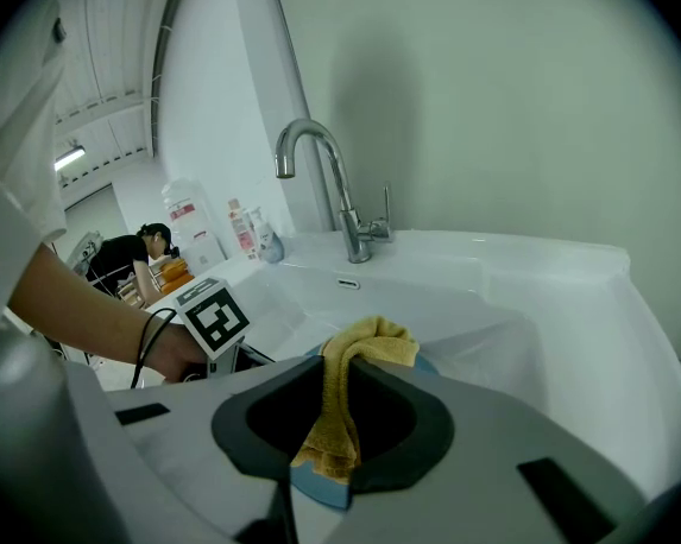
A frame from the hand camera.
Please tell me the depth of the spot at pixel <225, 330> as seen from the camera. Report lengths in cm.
About 16.7 cm
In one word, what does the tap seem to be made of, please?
Metal
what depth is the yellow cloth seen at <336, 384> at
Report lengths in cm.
About 9.9 cm
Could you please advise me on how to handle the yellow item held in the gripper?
Keep a gentle but steady grip on its folded middle so that it doesn't slip out.
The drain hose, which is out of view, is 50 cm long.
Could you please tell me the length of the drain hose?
The drain hose is 50 cm long.
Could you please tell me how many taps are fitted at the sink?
Just one
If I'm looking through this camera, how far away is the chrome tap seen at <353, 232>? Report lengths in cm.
About 33.2 cm
